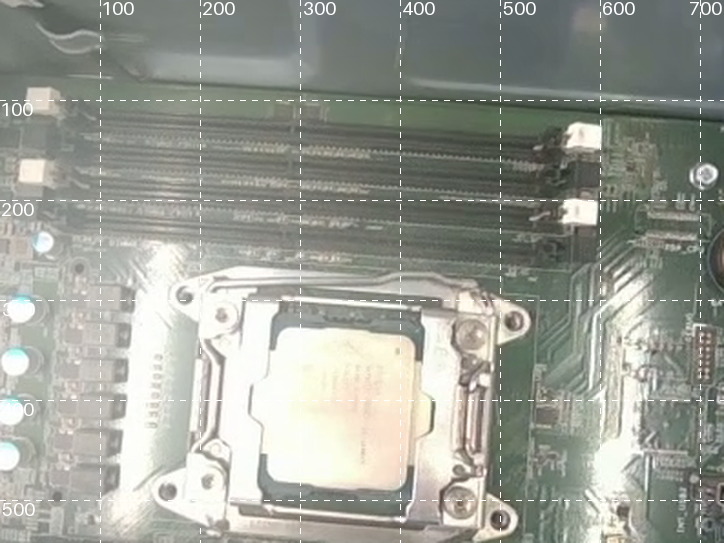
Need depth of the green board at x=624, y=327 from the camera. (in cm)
20.9

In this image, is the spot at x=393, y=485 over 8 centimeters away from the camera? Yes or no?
Yes.

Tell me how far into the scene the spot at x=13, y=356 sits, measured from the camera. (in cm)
19.5

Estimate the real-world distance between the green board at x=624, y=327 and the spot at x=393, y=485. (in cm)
8.0

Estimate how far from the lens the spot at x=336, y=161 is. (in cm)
20.9

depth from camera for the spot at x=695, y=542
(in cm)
20.2

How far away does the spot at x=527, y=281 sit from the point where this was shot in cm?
21.0

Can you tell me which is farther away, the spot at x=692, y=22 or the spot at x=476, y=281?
spot at x=476, y=281

